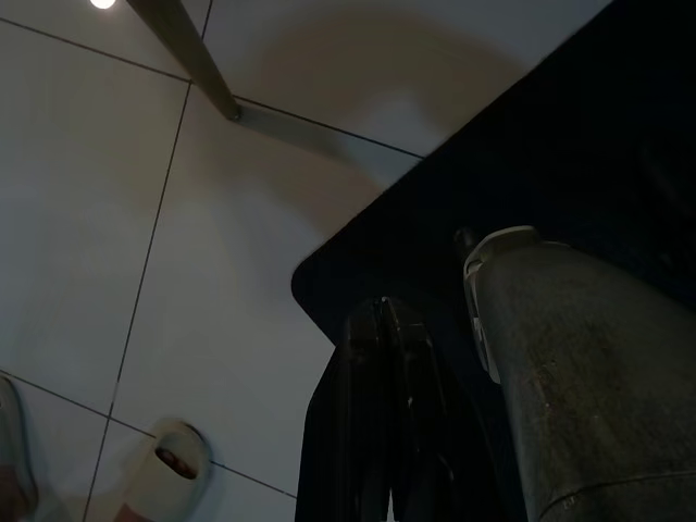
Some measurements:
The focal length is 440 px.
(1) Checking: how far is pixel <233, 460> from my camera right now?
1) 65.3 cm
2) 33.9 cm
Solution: 1)
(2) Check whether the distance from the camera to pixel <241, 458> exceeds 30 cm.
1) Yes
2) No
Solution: 1)
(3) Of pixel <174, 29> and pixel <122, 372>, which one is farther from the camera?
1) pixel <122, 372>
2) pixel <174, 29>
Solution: 1)
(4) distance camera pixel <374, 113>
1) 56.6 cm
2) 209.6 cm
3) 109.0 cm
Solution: 1)
